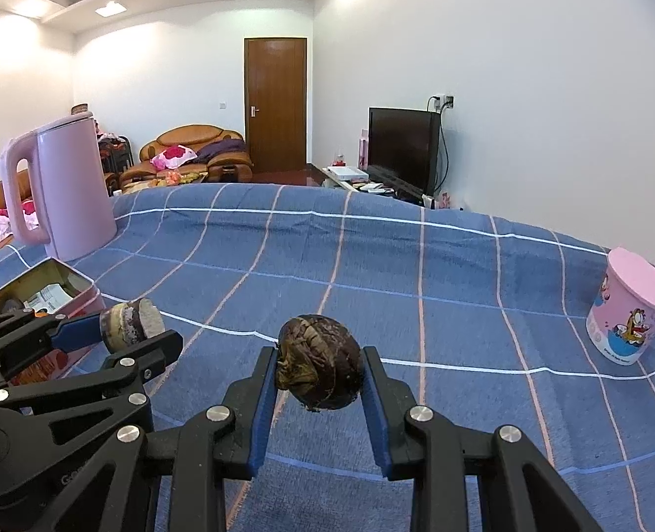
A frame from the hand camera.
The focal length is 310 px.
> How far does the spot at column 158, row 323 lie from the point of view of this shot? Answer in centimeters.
About 15.4 centimeters
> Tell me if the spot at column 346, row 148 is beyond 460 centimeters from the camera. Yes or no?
No
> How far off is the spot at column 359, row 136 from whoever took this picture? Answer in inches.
About 101.9 inches
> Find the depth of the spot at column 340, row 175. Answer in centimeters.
About 207.5 centimeters
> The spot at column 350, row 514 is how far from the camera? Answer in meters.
About 0.114 meters
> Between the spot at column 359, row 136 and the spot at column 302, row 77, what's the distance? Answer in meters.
About 1.996 meters
